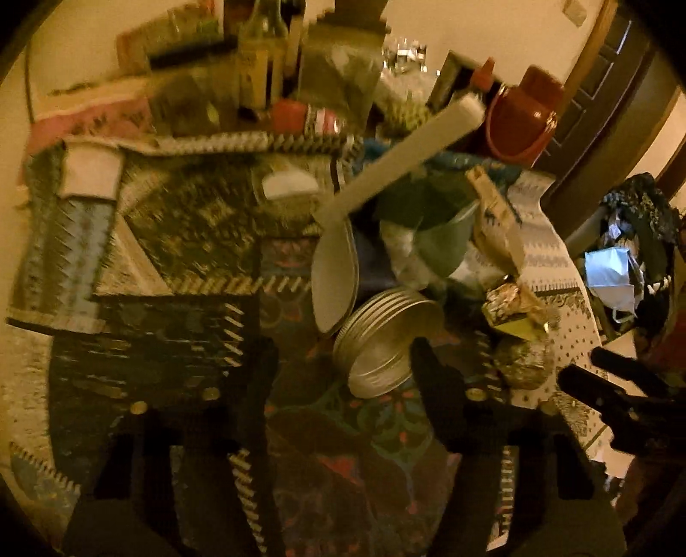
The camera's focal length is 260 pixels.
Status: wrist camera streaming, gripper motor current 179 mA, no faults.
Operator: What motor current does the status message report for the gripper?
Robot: The gripper motor current is reported as 179 mA.
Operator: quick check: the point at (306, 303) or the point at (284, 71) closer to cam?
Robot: The point at (306, 303)
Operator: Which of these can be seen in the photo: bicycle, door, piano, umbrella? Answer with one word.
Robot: Door
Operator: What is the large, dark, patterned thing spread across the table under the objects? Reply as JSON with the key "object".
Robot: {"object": "patterned cloth"}
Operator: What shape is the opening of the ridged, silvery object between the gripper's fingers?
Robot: Round
